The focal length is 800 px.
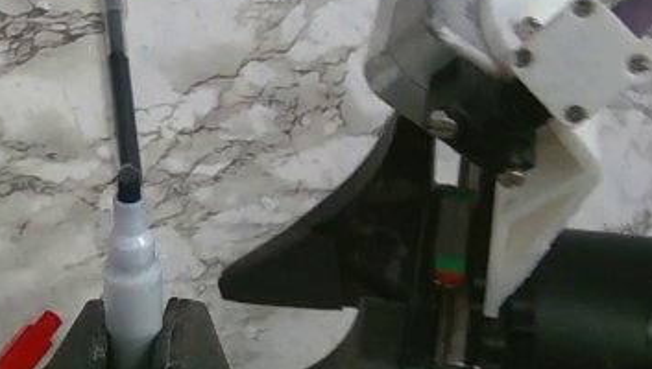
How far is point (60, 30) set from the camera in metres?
0.36

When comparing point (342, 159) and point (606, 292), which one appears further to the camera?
point (342, 159)

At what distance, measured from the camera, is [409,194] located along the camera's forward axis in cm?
25.9

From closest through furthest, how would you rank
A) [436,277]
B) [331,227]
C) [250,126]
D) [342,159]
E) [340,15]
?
[436,277]
[331,227]
[250,126]
[342,159]
[340,15]

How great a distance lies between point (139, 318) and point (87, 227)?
0.799ft

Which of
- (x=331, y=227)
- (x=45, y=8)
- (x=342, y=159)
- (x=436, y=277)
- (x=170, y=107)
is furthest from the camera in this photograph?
(x=342, y=159)

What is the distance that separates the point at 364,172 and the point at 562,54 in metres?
0.12

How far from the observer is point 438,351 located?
193mm

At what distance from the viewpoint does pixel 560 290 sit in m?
0.22

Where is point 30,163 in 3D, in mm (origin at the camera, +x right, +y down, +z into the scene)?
(-130, -10, 337)

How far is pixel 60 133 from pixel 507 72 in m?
0.24

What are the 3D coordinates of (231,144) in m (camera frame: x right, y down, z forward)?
(-0.049, -0.020, 0.407)

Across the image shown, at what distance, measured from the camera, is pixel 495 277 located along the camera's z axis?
19.6cm

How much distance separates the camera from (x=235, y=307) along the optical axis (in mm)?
381

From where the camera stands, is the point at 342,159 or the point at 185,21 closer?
the point at 185,21

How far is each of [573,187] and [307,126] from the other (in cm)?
27.2

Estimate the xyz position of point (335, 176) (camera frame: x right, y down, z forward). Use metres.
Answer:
(0.003, -0.004, 0.444)

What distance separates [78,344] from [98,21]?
0.977 ft

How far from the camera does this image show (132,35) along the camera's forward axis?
389mm

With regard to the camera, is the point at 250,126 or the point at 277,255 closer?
the point at 277,255

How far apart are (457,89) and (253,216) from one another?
0.25 m

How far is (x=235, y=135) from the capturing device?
410 millimetres

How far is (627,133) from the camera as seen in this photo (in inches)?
24.59
